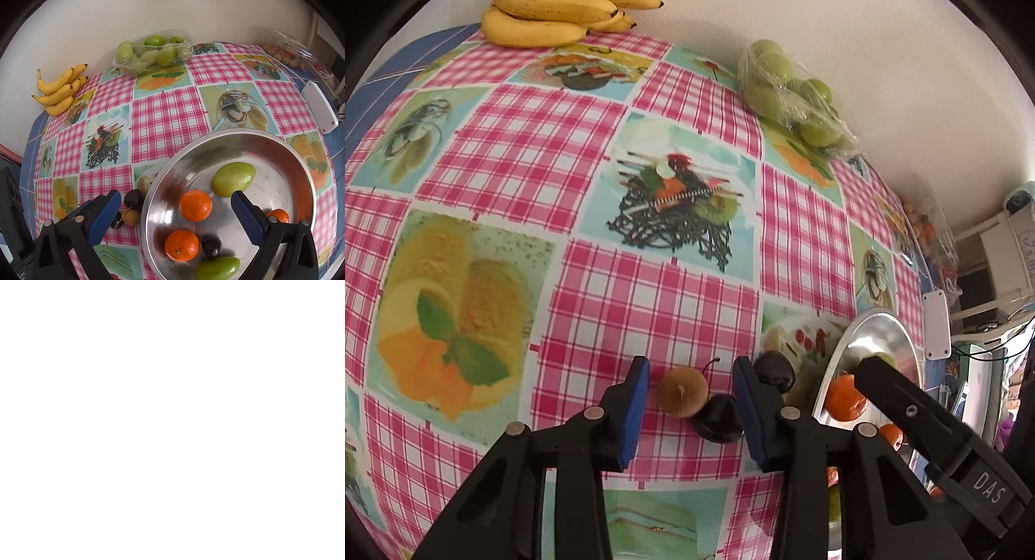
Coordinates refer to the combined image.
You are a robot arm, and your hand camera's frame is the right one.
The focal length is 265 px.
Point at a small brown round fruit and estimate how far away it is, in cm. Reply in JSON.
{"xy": [682, 391], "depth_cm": 11.6}
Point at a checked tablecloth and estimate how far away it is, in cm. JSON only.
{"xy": [612, 284], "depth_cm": 13.7}
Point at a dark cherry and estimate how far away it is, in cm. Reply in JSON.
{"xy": [719, 418], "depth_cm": 12.2}
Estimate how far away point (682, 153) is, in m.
0.178
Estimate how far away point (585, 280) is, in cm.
13.2
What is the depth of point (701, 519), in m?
0.120
